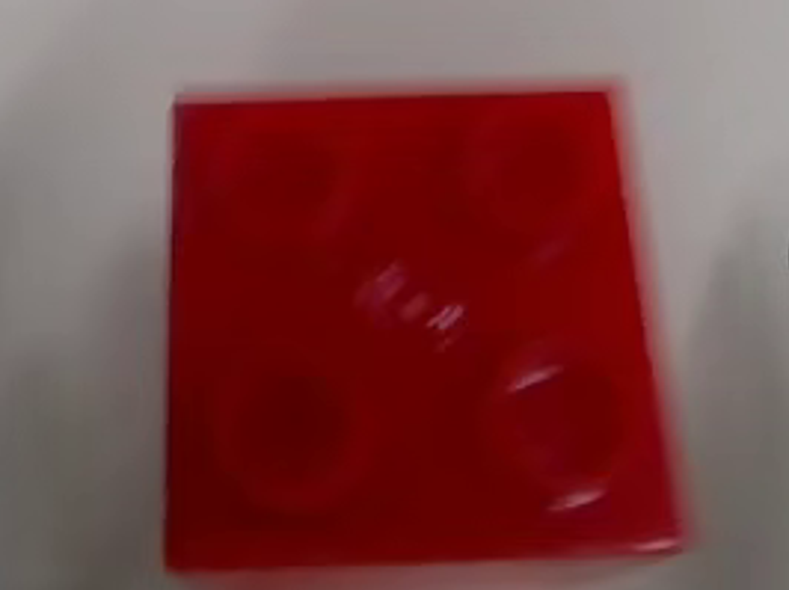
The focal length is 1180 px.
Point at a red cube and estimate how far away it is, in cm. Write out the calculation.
Pixel: (416, 375)
Edge pixels: (171, 335), (645, 325)
Size in pixels = sqrt((645 - 171)^2 + (335 - 325)^2) = 474 px
Actual size: about 3.2 cm
Distance from the camera = focal length * actual size / size in pixels = 1180 * 3.2 / 474 = 8.0 cm
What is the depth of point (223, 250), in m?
0.081
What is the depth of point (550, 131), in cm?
8.5
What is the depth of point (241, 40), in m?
0.122
